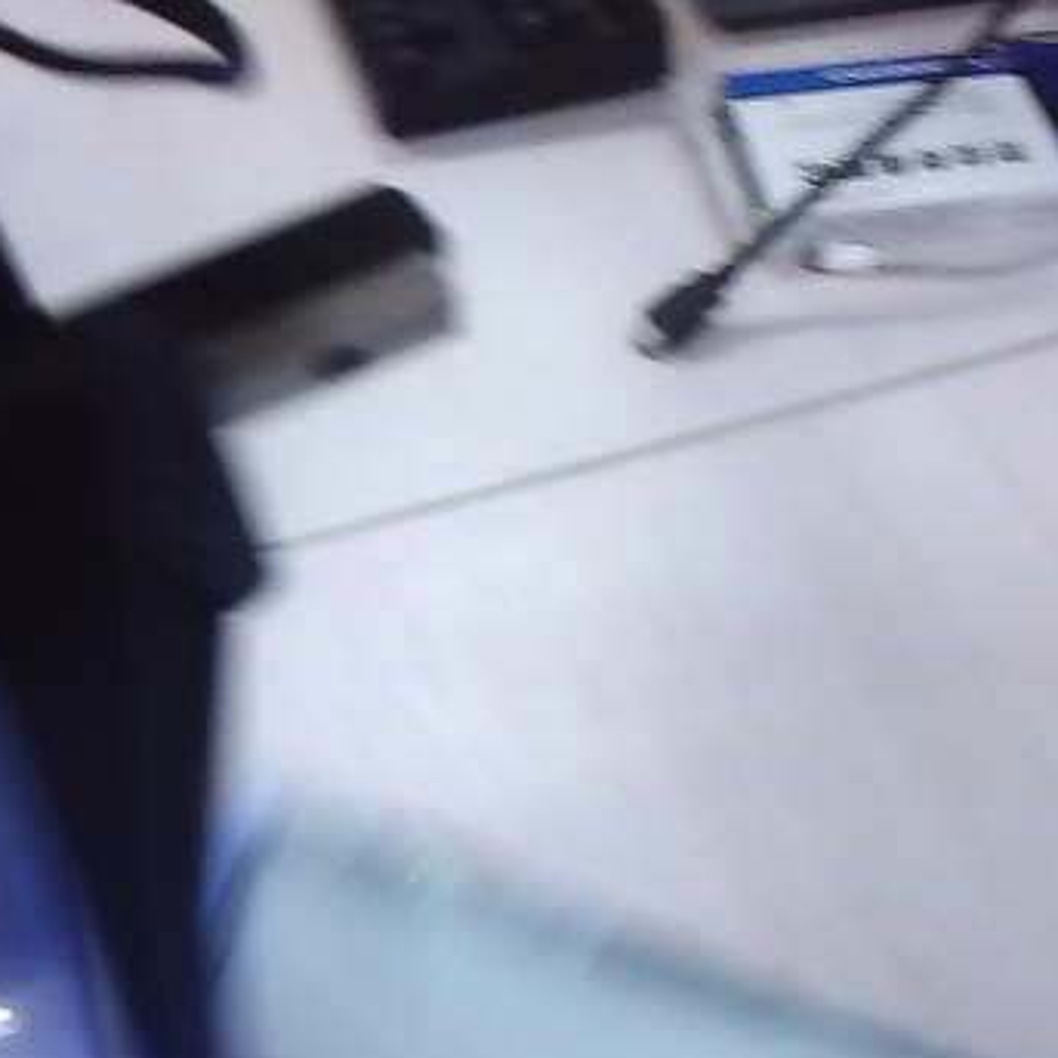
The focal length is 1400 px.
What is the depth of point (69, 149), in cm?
61.9
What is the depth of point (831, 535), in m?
0.512
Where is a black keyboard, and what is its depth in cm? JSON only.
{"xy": [470, 35], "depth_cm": 62.4}
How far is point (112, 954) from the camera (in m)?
0.123
